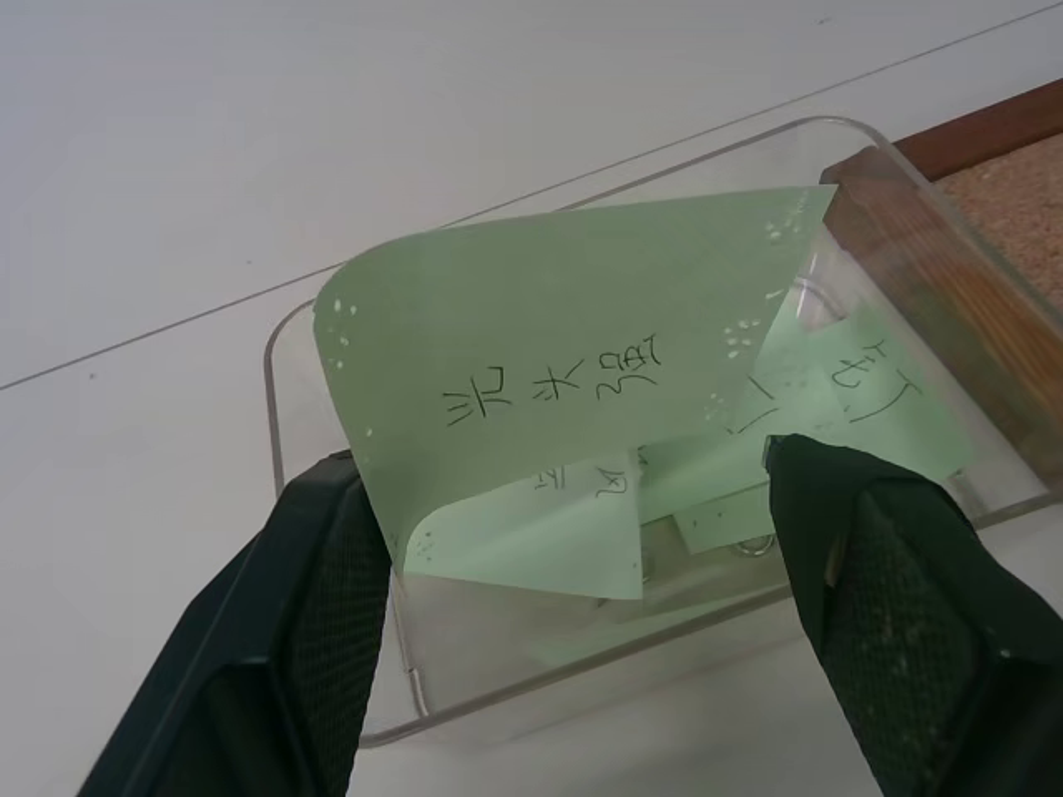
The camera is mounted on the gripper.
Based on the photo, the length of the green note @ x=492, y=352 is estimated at 7.4 cm.
